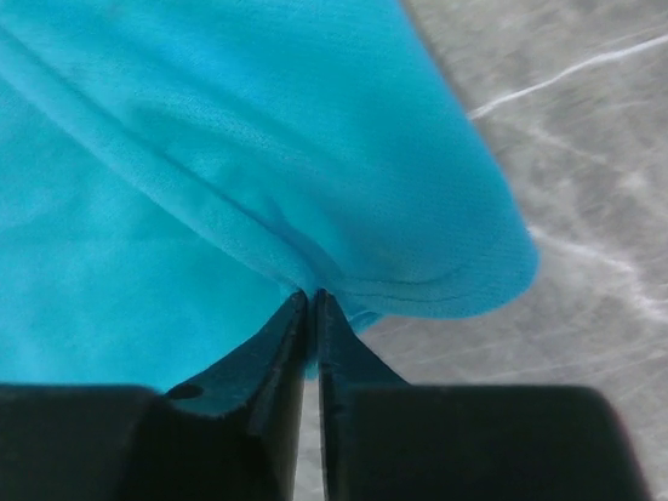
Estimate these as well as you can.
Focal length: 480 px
Would you say the spot at pixel [35, 112] or the spot at pixel [664, 459] is farther from the camera?
the spot at pixel [664, 459]
Which of these two is further from the camera: the spot at pixel [397, 160], the spot at pixel [567, 286]?
the spot at pixel [567, 286]
What's the distance to the spot at pixel [434, 10] from the camera position? Roughly is fine. Write numbers in words.
twelve centimetres
hey which is further back, the spot at pixel [655, 260] or the spot at pixel [277, 68]
the spot at pixel [655, 260]
